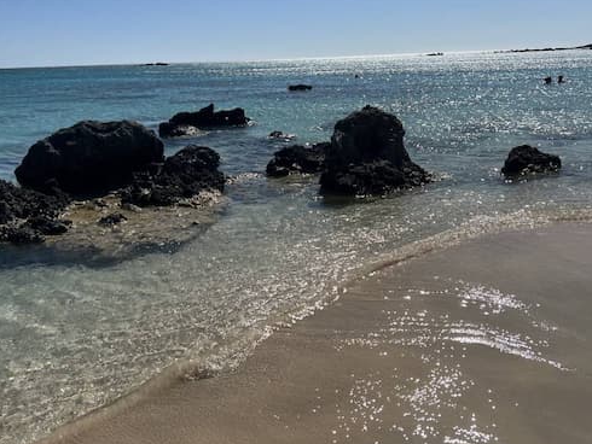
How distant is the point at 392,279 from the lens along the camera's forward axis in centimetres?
1046

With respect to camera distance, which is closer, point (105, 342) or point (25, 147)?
point (105, 342)

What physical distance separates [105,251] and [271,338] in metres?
5.97

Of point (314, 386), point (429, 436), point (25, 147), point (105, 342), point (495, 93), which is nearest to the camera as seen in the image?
point (429, 436)

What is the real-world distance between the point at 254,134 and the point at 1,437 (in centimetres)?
3021

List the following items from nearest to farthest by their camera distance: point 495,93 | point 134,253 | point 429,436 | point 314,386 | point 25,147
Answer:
point 429,436
point 314,386
point 134,253
point 25,147
point 495,93

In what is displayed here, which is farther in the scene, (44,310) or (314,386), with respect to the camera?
(44,310)

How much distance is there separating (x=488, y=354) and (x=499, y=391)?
904mm

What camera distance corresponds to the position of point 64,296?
10.5m

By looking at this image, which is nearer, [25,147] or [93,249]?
[93,249]

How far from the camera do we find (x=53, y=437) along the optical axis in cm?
651

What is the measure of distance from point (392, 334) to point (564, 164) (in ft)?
55.3

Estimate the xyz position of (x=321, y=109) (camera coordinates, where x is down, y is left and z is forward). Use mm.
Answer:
(-9643, -2212, 52561)

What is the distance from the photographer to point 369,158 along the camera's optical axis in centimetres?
2064

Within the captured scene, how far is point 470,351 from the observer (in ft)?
25.5

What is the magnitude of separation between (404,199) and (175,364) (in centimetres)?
1079

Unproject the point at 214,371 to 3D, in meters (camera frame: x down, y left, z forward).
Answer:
(1.84, 1.01, 7.69)

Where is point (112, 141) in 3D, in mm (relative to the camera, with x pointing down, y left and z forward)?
(-2602, 5927, 19872)

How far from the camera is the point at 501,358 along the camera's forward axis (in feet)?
24.7

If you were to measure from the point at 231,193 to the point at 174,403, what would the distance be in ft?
40.9

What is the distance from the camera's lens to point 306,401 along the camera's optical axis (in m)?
6.91

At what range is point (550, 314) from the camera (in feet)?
28.7

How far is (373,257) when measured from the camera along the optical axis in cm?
1188
